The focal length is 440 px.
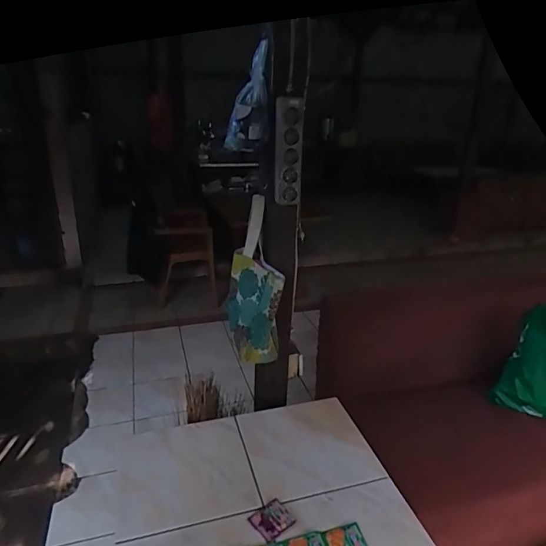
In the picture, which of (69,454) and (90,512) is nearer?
(90,512)

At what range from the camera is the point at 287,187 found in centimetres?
102.2

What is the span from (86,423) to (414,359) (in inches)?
59.91

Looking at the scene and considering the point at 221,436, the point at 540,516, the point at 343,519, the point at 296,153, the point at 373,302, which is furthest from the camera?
the point at 373,302

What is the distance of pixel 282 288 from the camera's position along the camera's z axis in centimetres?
104.4

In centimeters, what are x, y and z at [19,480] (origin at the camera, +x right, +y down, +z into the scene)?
(-109.9, 90.2, 191.7)

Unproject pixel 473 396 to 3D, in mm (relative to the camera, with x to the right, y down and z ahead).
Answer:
(794, 489, 1746)

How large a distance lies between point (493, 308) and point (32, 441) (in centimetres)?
226.0

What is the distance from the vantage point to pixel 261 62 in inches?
40.23

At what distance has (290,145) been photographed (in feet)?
3.344

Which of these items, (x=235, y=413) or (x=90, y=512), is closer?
(x=235, y=413)

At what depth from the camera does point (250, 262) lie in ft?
3.623

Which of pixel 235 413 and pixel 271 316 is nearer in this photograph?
pixel 271 316

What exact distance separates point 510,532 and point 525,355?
61.1cm

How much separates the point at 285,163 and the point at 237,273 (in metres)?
0.308

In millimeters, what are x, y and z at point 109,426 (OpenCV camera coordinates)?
(-727, 682, 1960)

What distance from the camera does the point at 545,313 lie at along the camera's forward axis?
67.10 inches

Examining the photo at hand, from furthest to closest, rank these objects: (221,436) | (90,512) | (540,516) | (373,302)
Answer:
(373,302) > (90,512) > (540,516) > (221,436)

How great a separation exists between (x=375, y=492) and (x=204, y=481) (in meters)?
0.370

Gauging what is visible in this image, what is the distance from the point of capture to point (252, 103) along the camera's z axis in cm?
102.5

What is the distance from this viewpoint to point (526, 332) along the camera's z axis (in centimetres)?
172.4

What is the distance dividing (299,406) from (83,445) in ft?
3.773

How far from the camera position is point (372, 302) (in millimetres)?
2013
